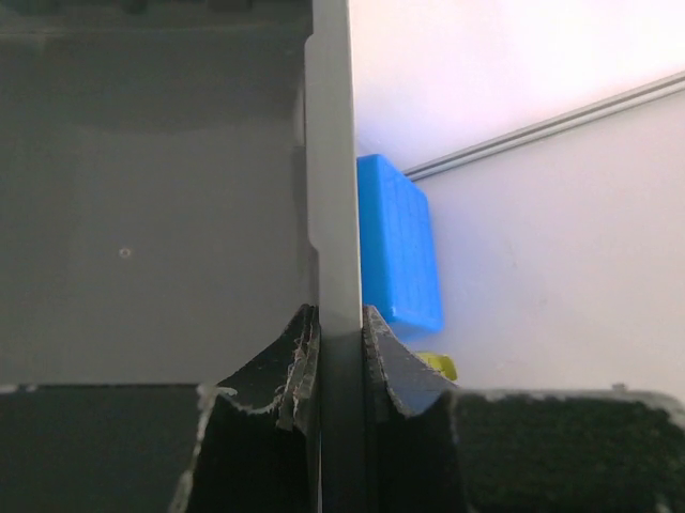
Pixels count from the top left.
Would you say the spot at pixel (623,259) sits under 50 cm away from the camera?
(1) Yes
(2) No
2
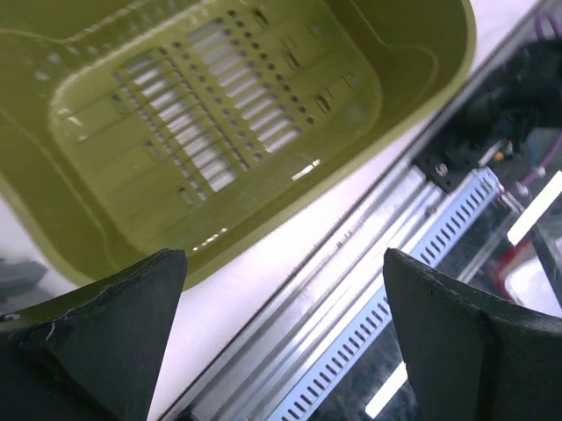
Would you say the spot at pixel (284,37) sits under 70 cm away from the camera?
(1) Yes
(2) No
1
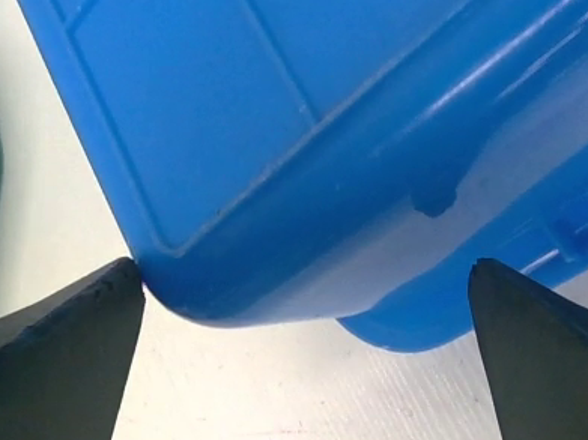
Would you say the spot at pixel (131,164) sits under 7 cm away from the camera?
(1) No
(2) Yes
1
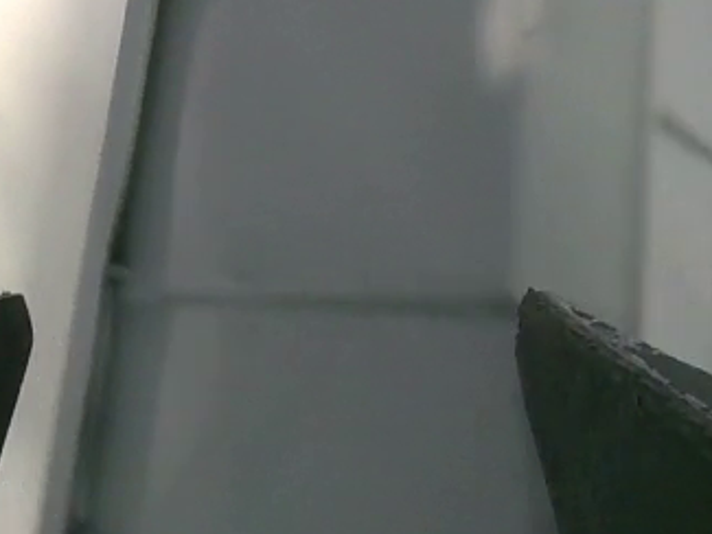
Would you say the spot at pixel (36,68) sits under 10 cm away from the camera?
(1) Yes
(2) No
2
